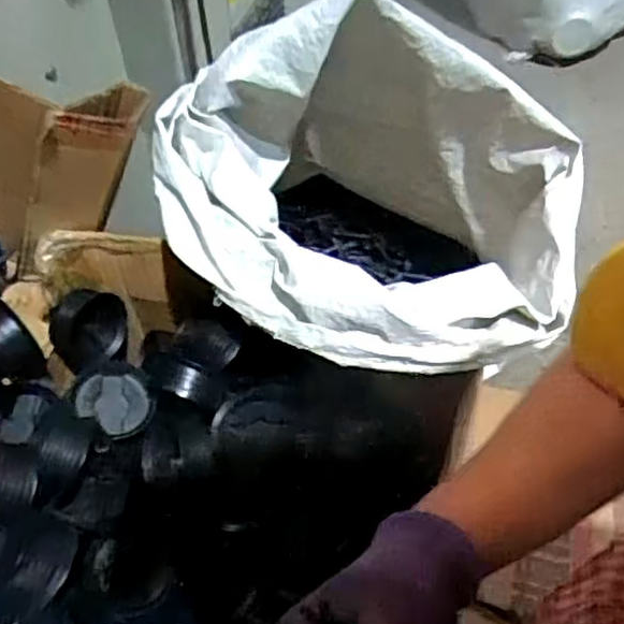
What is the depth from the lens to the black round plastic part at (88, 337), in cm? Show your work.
Opposite edges: (78, 289), (78, 375)
Actual span parallel to the image plane: about 8.4 cm
Span in pixels = 375 - 289 = 86 px
Focal length: about 710 px
Depth = focal length * actual span / span in pixels = 710 * 8.4 / 86 = 69.3 cm
